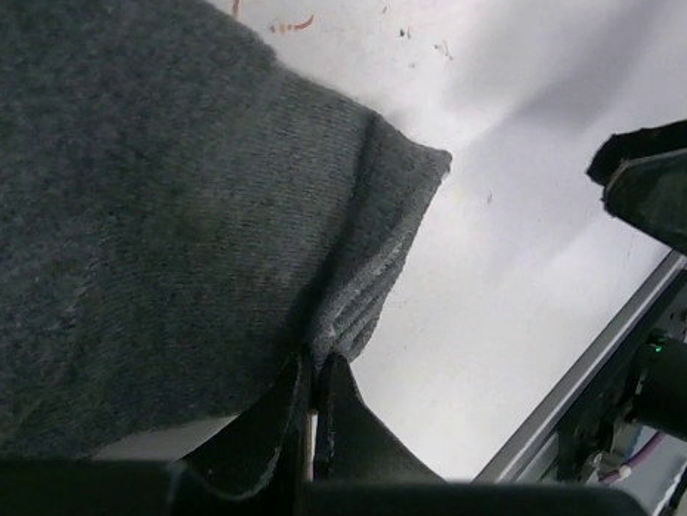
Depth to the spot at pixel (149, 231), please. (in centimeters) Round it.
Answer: That's 12 centimeters.
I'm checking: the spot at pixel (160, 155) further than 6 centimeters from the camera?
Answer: yep
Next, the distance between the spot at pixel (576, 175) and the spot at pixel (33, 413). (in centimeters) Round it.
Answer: The distance is about 24 centimeters.
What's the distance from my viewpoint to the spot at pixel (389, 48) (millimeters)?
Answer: I'd estimate 164 millimeters.
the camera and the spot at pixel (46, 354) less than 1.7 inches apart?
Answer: nope
